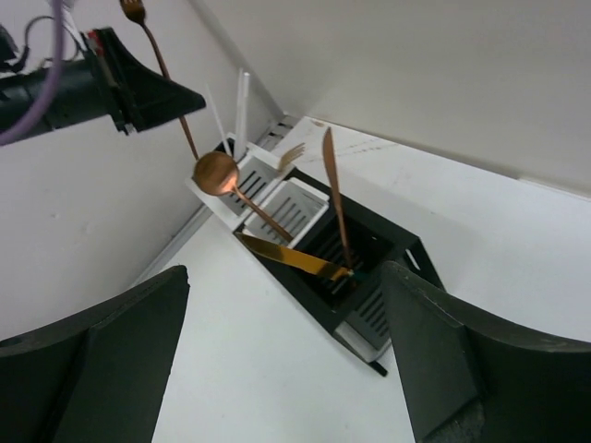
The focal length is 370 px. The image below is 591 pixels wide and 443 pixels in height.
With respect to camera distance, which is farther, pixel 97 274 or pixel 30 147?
pixel 97 274

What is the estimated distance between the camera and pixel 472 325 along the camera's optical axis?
3.18 inches

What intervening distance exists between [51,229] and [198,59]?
42.7 cm

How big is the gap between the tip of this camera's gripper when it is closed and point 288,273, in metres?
0.195

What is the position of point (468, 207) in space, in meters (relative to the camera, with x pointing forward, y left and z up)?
(0.433, -0.205, 0.020)

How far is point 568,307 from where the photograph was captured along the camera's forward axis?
12.84 inches

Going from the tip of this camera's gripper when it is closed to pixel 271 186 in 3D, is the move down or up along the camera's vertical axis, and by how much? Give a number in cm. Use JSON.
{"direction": "up", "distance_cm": 6.3}

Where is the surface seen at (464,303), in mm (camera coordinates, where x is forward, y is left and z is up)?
(98, -45, -21)

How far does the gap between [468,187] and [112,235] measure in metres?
0.664

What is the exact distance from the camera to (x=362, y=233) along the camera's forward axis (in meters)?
0.348

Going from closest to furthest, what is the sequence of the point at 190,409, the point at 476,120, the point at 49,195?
1. the point at 476,120
2. the point at 190,409
3. the point at 49,195

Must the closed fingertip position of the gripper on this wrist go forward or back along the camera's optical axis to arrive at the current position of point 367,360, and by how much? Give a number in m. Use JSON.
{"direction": "forward", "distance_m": 0.213}

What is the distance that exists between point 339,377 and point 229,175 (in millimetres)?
250

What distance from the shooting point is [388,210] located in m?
0.491

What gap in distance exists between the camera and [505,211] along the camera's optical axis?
40.7 cm

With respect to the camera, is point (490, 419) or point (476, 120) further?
point (476, 120)

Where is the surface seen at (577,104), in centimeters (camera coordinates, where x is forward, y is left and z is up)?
(30.2, -23.5, 10.0)

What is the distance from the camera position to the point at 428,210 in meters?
0.459

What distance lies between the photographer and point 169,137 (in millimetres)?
741

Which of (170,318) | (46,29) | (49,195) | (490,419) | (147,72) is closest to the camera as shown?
(490,419)

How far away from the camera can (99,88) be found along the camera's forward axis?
0.343 m

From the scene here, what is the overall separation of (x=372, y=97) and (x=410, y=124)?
0.066 m

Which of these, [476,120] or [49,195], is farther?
[49,195]

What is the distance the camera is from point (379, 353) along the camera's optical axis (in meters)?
0.376

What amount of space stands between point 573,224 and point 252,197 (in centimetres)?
37.7

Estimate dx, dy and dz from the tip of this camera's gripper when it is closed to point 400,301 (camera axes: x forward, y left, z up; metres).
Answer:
(-0.028, -0.040, -0.007)

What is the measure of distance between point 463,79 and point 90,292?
2.536 ft
